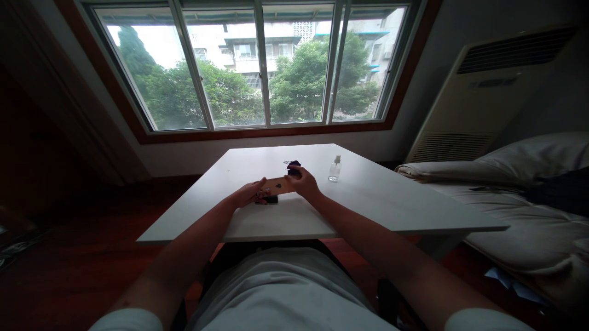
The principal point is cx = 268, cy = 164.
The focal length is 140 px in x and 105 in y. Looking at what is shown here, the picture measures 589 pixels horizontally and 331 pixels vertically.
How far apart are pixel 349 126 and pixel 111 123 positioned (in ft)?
9.850

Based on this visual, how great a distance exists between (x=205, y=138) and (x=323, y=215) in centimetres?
192.1

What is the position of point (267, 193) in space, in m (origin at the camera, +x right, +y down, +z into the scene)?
(-0.004, 0.129, 0.485)

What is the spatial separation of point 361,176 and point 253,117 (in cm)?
807.2

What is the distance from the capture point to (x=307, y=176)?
17.11 inches

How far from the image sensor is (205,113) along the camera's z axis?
166.1 centimetres

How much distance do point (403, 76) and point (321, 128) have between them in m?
1.114

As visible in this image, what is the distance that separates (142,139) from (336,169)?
2.338 metres

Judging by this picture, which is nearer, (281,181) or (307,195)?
(307,195)

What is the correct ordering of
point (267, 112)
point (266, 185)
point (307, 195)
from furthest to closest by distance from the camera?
point (267, 112) → point (266, 185) → point (307, 195)

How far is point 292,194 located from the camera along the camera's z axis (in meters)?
0.513

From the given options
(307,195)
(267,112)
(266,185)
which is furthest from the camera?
(267,112)

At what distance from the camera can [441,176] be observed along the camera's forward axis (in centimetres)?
126.2

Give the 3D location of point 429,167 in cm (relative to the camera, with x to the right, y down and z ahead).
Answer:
(139.6, 3.6, 124.8)

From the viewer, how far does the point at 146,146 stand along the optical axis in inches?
78.26

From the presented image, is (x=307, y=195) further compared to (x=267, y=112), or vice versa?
(x=267, y=112)

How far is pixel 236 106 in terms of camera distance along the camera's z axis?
8.001 meters

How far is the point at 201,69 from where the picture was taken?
5607 mm

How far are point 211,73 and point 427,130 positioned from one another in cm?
726.4

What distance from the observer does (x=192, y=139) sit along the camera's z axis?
6.253 feet

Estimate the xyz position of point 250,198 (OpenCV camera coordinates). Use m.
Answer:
(-0.059, 0.144, 0.465)

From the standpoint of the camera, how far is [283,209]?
1.476 ft
